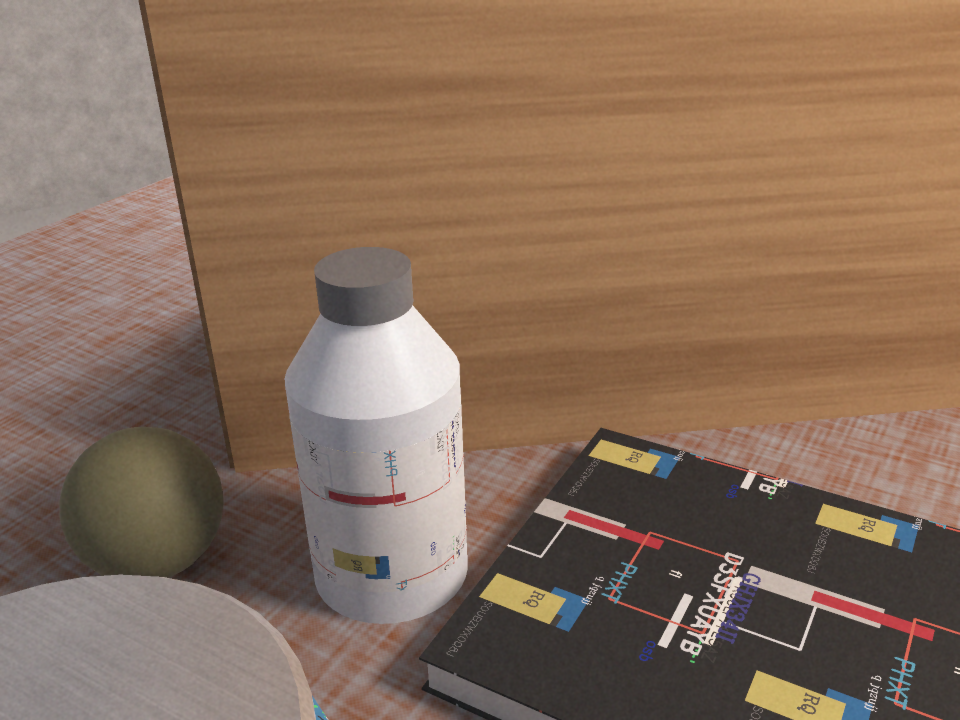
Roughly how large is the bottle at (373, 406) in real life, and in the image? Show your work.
Physical span ~ 13.1 cm
Edge pixels: (366, 247), (384, 623)
Apparent span = sqrt((384 - 366)**2 + (623 - 247)**2) = 376 px
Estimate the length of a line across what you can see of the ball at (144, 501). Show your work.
Physical span ~ 5.4 cm
Edge pixels: (60, 499), (222, 504)
Apparent span = sqrt((222 - 60)**2 + (504 - 499)**2) = 162 px
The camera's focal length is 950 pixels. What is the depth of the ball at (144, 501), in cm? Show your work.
Depth = focal length * physical span / apparent span = 950 * 5.4 / 162 = 31.7 cm
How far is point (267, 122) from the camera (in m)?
0.34
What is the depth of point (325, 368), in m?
0.29
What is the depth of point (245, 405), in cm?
39.6
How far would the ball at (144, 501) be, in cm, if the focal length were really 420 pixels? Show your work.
Depth = focal length * physical span / apparent span = 420 * 5.4 / 162 = 14.0 cm
